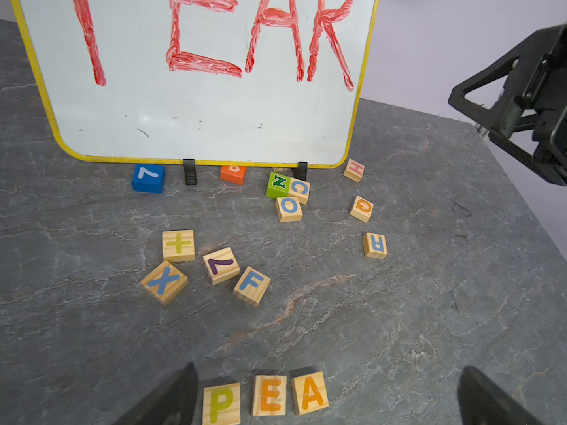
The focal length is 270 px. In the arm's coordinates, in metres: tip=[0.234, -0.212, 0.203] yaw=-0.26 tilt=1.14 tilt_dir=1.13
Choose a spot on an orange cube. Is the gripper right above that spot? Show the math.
Orange cube: at (233, 173)
Going straight down, the gripper lands at: (245, 420)
Offset right in the picture ≈ -0.058 m
Offset up in the picture ≈ 0.261 m
Picture right, in the arm's axes = (cos(yaw), sin(yaw)) = (cos(-0.26), sin(-0.26)) = (0.966, -0.257)
Picture up, in the arm's axes = (-sin(yaw), cos(yaw)) = (0.257, 0.966)
Move = offset right · picture right + offset up · picture up = -0.058 · (0.966, -0.257) + 0.261 · (0.257, 0.966) = (0.011, 0.267) m
Goal = tip + move = (0.234, -0.212) + (0.011, 0.267) = (0.245, 0.055) m
Distance to move = √(0.011² + 0.267²) = 0.267 m
Lined up (within 0.02 m)? 0.267 ≥ 0.02, so no
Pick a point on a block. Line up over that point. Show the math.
Block: at (220, 397)
Going straight down, the gripper lands at: (245, 420)
Offset right in the picture ≈ -0.025 m
Offset up in the picture ≈ 0.015 m
Picture right, in the arm's axes = (cos(yaw), sin(yaw)) = (cos(-0.26), sin(-0.26)) = (0.966, -0.257)
Picture up, in the arm's axes = (-sin(yaw), cos(yaw)) = (0.257, 0.966)
Move = offset right · picture right + offset up · picture up = -0.025 · (0.966, -0.257) + 0.015 · (0.257, 0.966) = (-0.020, 0.021) m
Goal = tip + move = (0.234, -0.212) + (-0.020, 0.021) = (0.214, -0.191) m
Distance to move = √((-0.020)² + 0.021²) = 0.029 m
Lined up to begin with (within 0.02 m)? 0.029 ≥ 0.02, so no
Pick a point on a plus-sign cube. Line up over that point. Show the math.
Plus-sign cube: at (178, 241)
Going straight down, the gripper lands at: (245, 420)
Offset right in the picture ≈ -0.096 m
Offset up in the picture ≈ 0.149 m
Picture right, in the arm's axes = (cos(yaw), sin(yaw)) = (cos(-0.26), sin(-0.26)) = (0.966, -0.257)
Picture up, in the arm's axes = (-sin(yaw), cos(yaw)) = (0.257, 0.966)
Move = offset right · picture right + offset up · picture up = -0.096 · (0.966, -0.257) + 0.149 · (0.257, 0.966) = (-0.054, 0.169) m
Goal = tip + move = (0.234, -0.212) + (-0.054, 0.169) = (0.180, -0.043) m
Distance to move = √((-0.054)² + 0.169²) = 0.177 m
Lined up to begin with (within 0.02 m)? 0.177 ≥ 0.02, so no
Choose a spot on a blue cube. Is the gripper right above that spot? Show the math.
Blue cube: at (148, 178)
Going straight down, the gripper lands at: (245, 420)
Offset right in the picture ≈ -0.148 m
Offset up in the picture ≈ 0.221 m
Picture right, in the arm's axes = (cos(yaw), sin(yaw)) = (cos(-0.26), sin(-0.26)) = (0.966, -0.257)
Picture up, in the arm's axes = (-sin(yaw), cos(yaw)) = (0.257, 0.966)
Move = offset right · picture right + offset up · picture up = -0.148 · (0.966, -0.257) + 0.221 · (0.257, 0.966) = (-0.086, 0.252) m
Goal = tip + move = (0.234, -0.212) + (-0.086, 0.252) = (0.148, 0.040) m
Distance to move = √((-0.086)² + 0.252²) = 0.266 m
Lined up (within 0.02 m)? 0.266 ≥ 0.02, so no
